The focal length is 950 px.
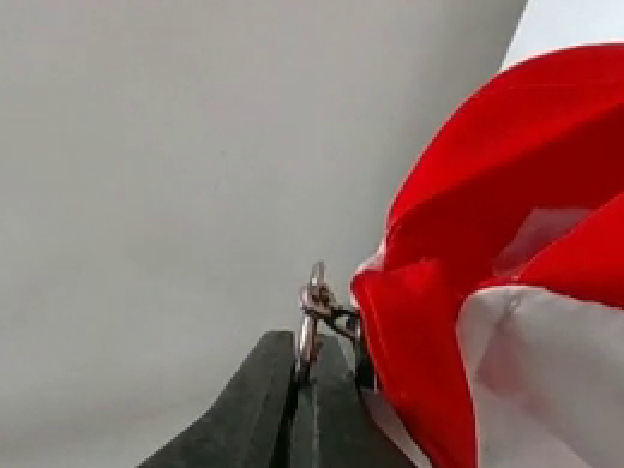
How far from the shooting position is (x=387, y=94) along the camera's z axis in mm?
694

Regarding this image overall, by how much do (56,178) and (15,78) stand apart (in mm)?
80

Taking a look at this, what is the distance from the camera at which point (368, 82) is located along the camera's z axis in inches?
26.96

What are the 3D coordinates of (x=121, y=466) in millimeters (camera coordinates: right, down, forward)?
(-168, 205, 834)

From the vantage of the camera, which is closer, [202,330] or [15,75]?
[15,75]

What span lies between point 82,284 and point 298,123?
8.05 inches

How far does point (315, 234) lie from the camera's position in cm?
74.8

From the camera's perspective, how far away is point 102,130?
656 millimetres

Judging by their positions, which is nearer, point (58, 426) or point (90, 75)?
point (90, 75)

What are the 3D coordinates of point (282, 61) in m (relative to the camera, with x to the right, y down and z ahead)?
(-0.021, -0.121, 0.659)

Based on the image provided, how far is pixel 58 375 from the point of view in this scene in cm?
75.9

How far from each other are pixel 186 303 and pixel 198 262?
0.039 metres

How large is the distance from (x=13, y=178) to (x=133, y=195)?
0.275ft

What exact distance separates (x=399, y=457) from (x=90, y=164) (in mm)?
600

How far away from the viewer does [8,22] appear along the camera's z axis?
0.598 m

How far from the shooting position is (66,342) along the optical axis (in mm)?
745

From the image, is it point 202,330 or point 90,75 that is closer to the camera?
point 90,75

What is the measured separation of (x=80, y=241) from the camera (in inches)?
27.48

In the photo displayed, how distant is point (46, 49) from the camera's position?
614 millimetres

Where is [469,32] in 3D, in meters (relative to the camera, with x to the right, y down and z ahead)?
(0.114, -0.146, 0.681)

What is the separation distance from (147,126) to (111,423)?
0.918 feet
